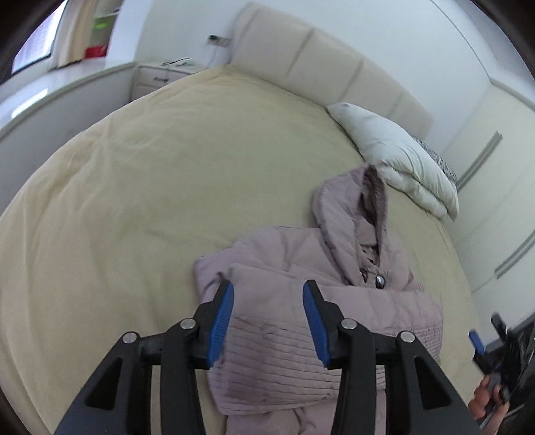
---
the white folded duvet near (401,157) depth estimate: 72 centimeters
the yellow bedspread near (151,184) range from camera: 27 centimeters
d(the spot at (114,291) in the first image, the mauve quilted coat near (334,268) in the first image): 29 centimeters
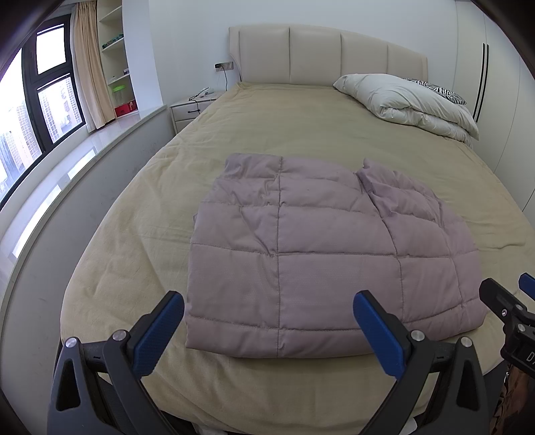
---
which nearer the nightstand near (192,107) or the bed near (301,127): the bed
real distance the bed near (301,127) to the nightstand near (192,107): 126 centimeters
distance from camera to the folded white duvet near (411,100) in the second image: 68 centimeters
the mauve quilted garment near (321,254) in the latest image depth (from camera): 22 centimeters
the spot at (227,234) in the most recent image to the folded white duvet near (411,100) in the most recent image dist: 110 centimeters
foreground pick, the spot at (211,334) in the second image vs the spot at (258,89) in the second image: the spot at (211,334) in the second image
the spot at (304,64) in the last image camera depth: 122 centimeters
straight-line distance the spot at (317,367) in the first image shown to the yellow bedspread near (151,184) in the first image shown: 32 centimeters
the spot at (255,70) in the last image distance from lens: 131 centimeters
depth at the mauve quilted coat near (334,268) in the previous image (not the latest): 29 centimeters
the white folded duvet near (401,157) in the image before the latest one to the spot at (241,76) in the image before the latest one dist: 104 centimeters
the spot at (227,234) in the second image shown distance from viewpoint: 25 centimeters
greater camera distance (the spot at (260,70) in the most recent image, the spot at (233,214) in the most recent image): the spot at (260,70) in the most recent image
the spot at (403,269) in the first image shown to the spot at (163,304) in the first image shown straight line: 42 centimeters
